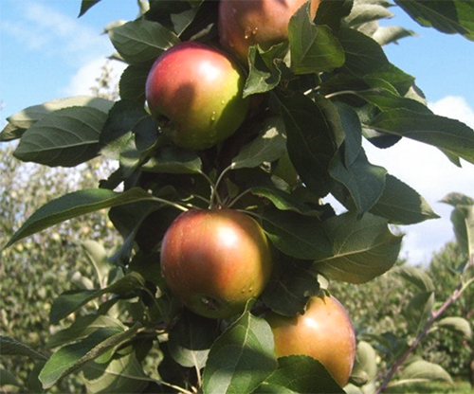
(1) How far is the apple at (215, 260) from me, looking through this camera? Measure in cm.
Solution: 59.8 cm
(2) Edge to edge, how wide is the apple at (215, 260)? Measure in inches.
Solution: 2.9 in
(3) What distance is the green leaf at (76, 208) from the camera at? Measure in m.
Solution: 0.587 m
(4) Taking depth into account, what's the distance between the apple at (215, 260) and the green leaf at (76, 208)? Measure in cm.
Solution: 9.5 cm
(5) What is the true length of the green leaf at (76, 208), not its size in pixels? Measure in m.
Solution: 0.094 m
